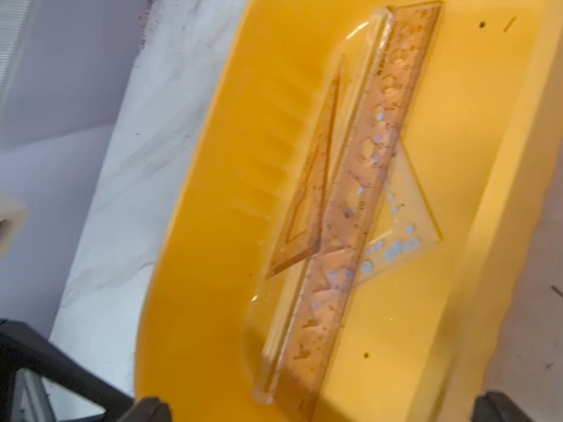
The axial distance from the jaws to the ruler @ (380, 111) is 15.1 cm.
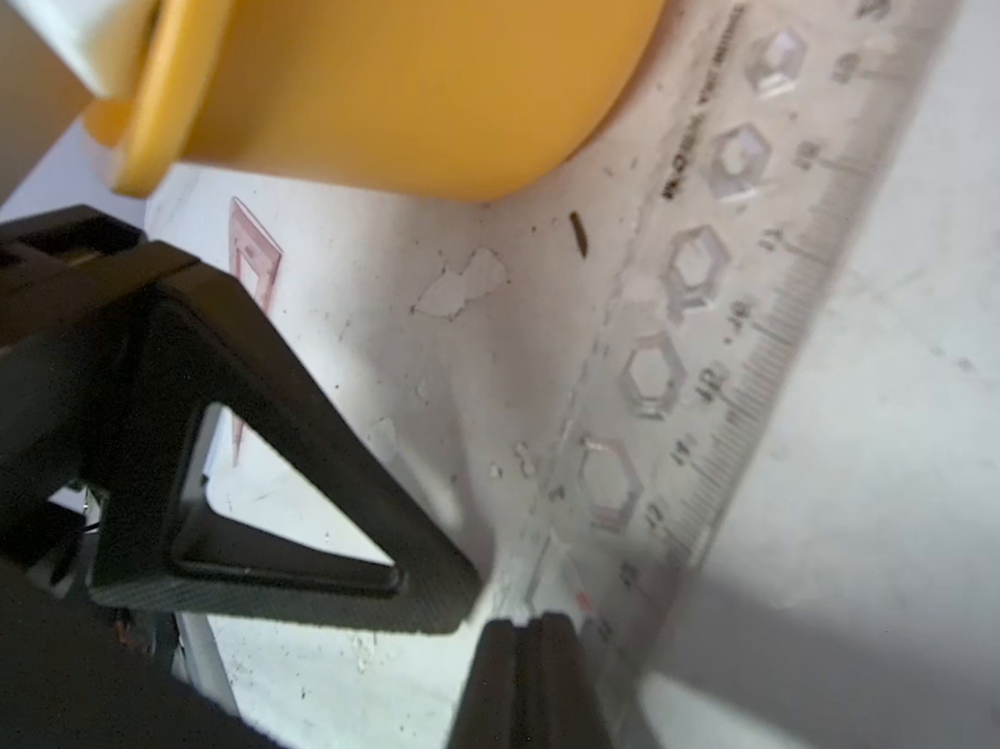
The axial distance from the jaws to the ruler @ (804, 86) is 2.0 cm.
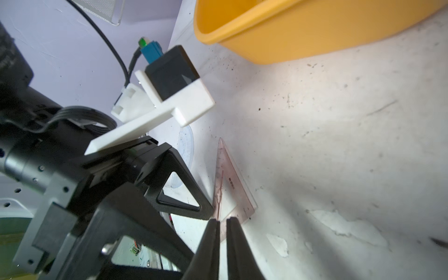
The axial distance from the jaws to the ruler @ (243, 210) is 4.0 cm.
